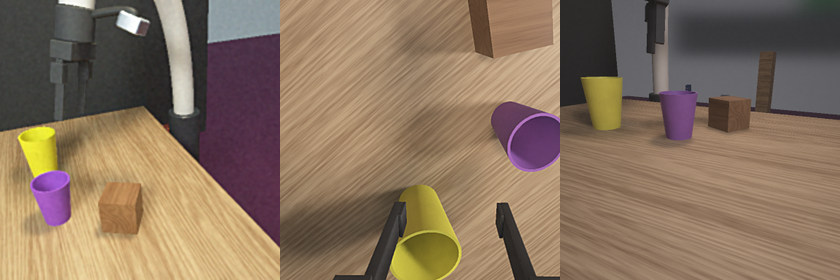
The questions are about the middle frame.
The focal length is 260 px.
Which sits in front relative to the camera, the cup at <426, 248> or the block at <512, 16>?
block

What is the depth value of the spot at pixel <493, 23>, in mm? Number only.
221

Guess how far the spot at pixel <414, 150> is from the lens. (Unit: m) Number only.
0.331

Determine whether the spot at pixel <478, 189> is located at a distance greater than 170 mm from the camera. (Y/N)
Y

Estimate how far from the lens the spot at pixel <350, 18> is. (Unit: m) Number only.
0.267

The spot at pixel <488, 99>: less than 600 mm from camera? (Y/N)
Y

